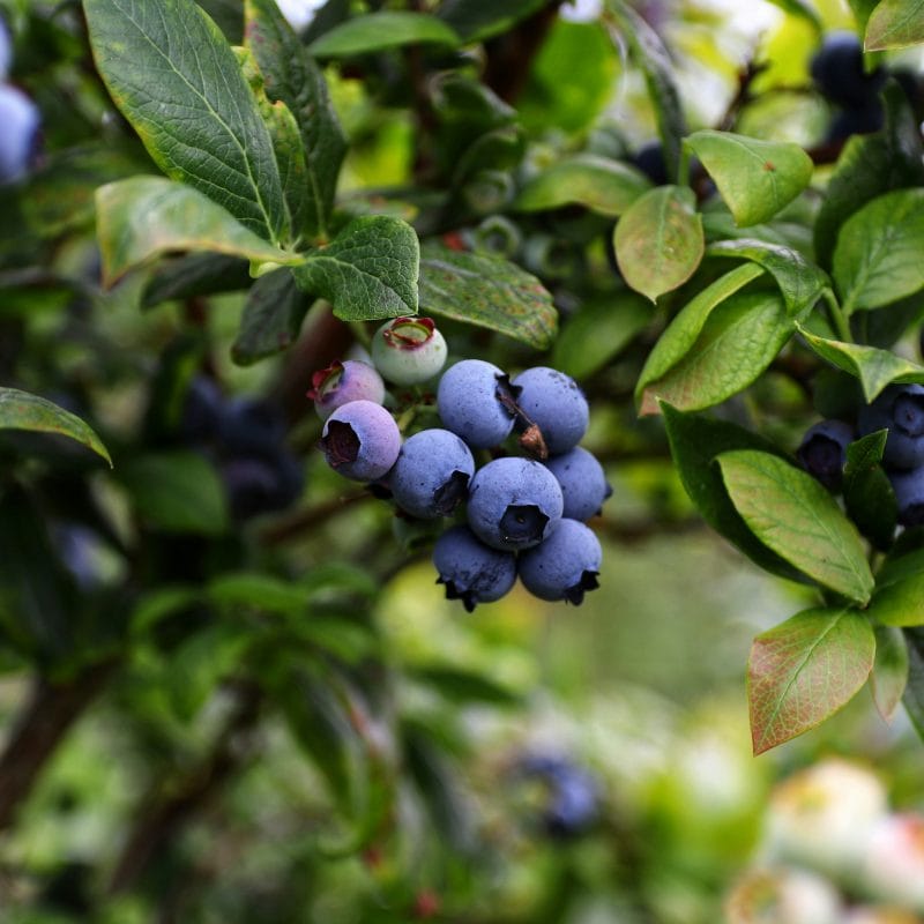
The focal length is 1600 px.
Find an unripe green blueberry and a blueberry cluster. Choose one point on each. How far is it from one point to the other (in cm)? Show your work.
Unripe green blueberry: at (408, 350), depth ~ 27.7 cm
Blueberry cluster: at (466, 470), depth ~ 27.1 cm
Gap across the image ~ 2.3 cm
Depth gap = 27.7 - 27.1 = 0.6 cm
Total distance = sqrt(gap across the image**2 + depth gap**2) = sqrt(2.3**2 + 0.6**2) = 2.4 cm
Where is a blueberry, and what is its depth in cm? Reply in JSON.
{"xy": [514, 503], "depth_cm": 26.9}
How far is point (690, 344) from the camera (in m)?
0.28
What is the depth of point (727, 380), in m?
0.28
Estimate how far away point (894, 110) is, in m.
0.31
